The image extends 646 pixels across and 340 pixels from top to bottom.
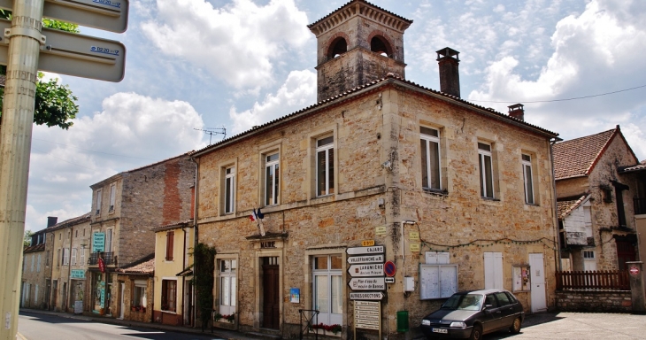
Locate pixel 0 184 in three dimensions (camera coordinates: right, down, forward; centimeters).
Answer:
(-203, 9, 331)

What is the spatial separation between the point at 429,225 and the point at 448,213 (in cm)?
93

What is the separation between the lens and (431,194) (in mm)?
14227

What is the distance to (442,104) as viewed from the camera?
49.8 feet

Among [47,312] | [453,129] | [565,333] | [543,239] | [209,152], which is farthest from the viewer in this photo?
[47,312]

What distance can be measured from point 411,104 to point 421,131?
3.10 feet

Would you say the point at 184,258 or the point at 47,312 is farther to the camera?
the point at 47,312

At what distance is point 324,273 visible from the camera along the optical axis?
1527cm

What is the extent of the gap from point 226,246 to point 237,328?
9.73ft

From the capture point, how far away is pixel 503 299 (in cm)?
1341

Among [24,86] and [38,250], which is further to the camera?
[38,250]

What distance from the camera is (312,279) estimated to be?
15.6m

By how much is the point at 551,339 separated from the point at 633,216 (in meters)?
15.6

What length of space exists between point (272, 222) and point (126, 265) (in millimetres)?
17162

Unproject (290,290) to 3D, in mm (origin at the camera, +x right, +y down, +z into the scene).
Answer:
(-993, 3712, 16141)

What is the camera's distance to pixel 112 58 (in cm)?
404

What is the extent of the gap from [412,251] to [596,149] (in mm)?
14495

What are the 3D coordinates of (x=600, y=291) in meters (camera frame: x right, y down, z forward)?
(8.91, 3.91, 16.86)

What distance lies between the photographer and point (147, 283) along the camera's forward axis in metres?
25.9

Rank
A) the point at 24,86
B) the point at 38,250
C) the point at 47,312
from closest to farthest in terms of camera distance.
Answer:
the point at 24,86 < the point at 47,312 < the point at 38,250

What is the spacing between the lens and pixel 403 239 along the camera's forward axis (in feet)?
43.5

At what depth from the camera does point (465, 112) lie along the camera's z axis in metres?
15.8

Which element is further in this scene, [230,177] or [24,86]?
[230,177]
